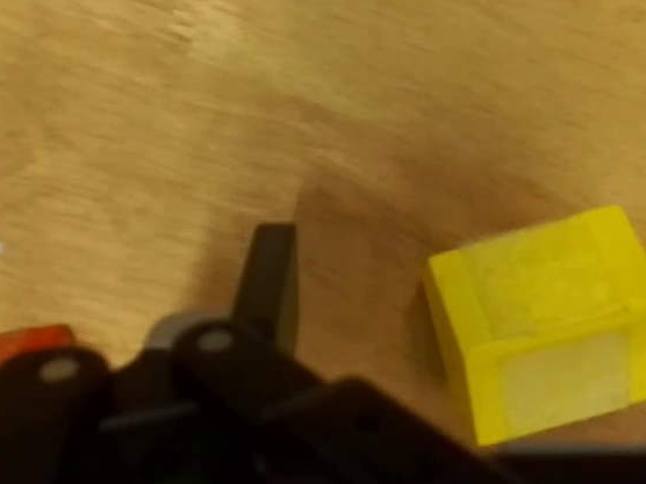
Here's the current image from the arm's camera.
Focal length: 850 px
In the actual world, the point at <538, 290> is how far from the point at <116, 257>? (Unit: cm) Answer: about 9.3 cm
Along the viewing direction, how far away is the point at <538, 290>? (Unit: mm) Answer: about 160 mm
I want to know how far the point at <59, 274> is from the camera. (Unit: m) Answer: about 0.195 m
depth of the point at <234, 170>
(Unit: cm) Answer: about 19.2 cm
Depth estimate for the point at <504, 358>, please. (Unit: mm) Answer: about 155 mm
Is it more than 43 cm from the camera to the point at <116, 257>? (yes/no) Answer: no
